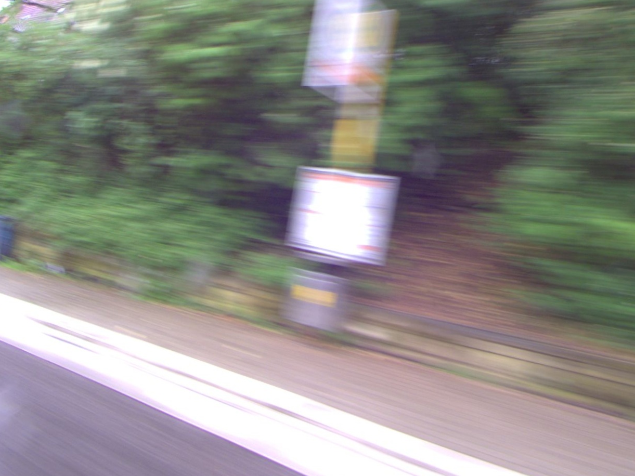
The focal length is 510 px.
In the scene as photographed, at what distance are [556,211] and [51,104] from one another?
8643 millimetres

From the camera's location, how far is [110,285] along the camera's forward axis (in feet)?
25.1

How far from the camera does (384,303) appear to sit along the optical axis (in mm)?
5669

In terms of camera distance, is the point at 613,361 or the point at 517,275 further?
the point at 517,275

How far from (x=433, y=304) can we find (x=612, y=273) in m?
1.75

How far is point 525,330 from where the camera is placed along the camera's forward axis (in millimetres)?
5103

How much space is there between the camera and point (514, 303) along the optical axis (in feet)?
18.2

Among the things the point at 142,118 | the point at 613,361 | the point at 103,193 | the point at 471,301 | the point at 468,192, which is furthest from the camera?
the point at 142,118

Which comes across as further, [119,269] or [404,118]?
[119,269]

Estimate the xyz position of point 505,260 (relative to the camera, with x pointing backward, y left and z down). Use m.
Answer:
(-6.20, -2.27, 0.26)

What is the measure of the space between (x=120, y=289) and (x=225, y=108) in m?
2.94

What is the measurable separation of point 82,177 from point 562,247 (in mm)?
7673

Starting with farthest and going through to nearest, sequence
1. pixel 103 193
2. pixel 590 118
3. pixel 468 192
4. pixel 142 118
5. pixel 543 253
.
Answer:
1. pixel 142 118
2. pixel 103 193
3. pixel 468 192
4. pixel 543 253
5. pixel 590 118

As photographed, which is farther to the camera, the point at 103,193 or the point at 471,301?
the point at 103,193

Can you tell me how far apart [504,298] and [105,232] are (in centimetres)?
564

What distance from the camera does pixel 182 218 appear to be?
302 inches

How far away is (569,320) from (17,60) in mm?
8871

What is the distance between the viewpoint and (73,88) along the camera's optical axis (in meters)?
9.43

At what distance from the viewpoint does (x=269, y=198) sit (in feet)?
26.9

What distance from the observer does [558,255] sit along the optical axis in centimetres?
554

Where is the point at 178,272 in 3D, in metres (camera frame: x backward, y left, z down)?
(-6.84, 1.85, 0.44)

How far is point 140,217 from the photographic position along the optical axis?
7961mm

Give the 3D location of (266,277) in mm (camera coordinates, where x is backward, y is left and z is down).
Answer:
(-6464, 642, 482)
